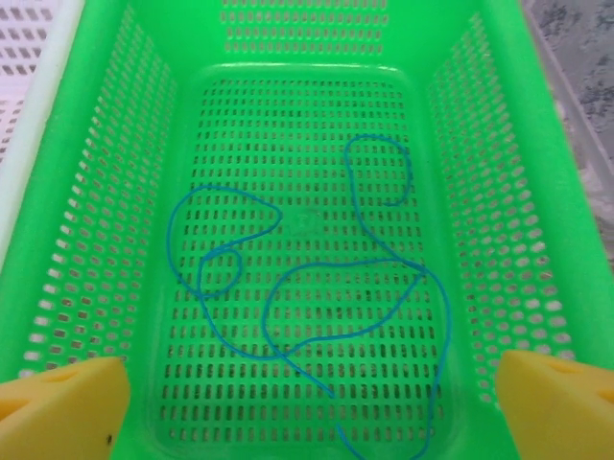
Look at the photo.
With respect to the fingers, the green basket near (499,191) is located on the right.
The gripper's remaining advance to be level with the green basket near (499,191) is 13.4cm.
